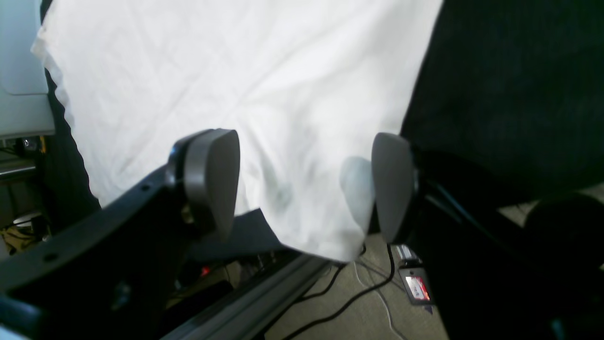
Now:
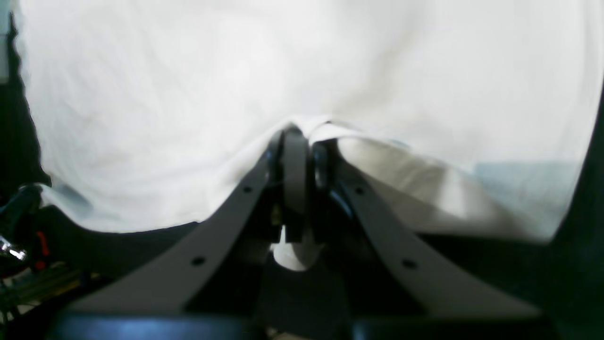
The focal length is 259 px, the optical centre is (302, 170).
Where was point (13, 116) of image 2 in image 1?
[69, 160]
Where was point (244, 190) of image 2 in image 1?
on the gripper
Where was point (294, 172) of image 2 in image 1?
moved
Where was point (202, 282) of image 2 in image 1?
on the gripper
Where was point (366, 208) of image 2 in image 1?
on the gripper
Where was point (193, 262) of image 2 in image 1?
on the gripper
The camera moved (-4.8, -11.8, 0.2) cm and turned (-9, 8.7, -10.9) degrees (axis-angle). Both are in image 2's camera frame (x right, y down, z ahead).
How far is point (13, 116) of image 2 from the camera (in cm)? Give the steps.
Same point in image 1: (69, 160)
Lens distortion: too large to triangulate
Depth ≈ 49.9 cm
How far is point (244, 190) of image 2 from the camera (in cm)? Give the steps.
Same point in image 1: it moves with the camera, so can't triangulate
Depth ≈ 8.6 cm
